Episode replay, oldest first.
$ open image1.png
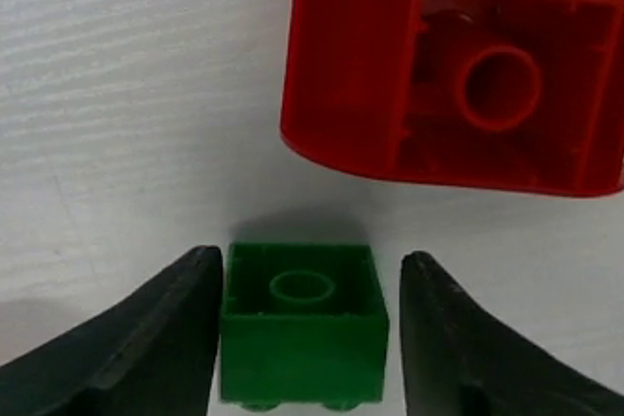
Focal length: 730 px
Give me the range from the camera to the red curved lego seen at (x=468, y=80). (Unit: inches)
4.4 inches
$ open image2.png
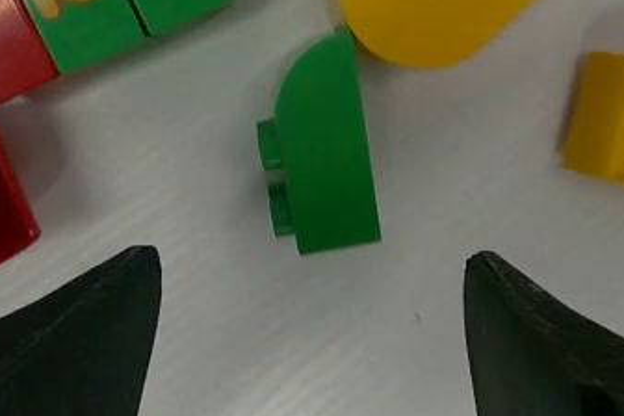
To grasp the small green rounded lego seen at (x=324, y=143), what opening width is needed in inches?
1.0 inches
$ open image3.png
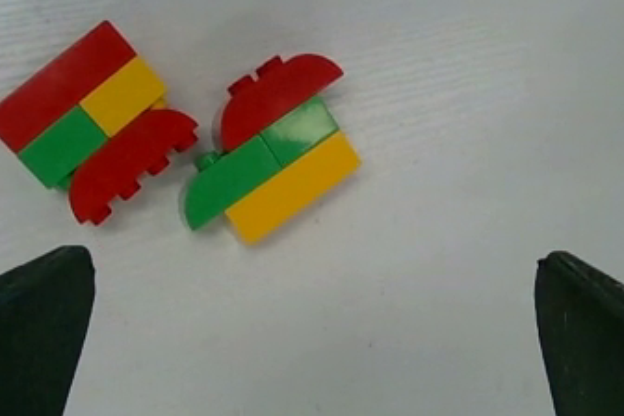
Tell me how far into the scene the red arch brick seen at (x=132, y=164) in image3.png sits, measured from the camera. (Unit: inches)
11.7 inches
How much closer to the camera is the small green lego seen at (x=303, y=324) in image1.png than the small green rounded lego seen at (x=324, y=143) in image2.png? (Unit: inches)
0.9 inches
